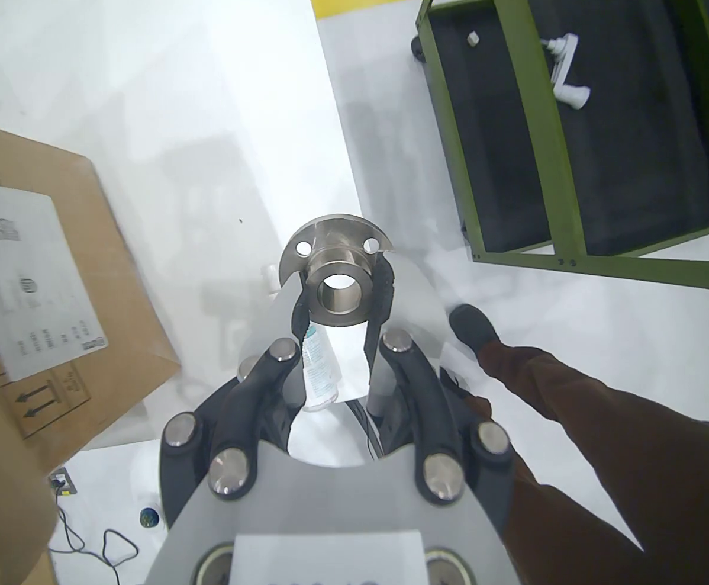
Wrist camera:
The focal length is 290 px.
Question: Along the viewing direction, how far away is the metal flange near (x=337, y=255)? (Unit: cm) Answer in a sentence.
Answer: Relative to the camera, the metal flange near (x=337, y=255) sits at a depth of 12.1 cm.

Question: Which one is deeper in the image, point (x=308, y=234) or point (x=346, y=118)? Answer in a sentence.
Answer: Of the pair point (x=346, y=118) and point (x=308, y=234), the one farther out is point (x=346, y=118).

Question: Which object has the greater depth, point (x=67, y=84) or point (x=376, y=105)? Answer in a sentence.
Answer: In this photo, of point (x=67, y=84) and point (x=376, y=105), the more distant one is point (x=376, y=105).

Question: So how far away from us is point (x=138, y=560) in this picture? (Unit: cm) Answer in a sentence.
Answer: Looking through the camera, point (x=138, y=560) is about 100.9 cm away.

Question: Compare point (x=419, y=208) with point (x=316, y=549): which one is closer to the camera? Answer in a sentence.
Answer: Of point (x=419, y=208) and point (x=316, y=549), the one in front from the camera's view is point (x=316, y=549).

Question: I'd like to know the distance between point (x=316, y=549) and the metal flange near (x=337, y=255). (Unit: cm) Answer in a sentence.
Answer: The distance from point (x=316, y=549) to the metal flange near (x=337, y=255) is 9.4 cm.

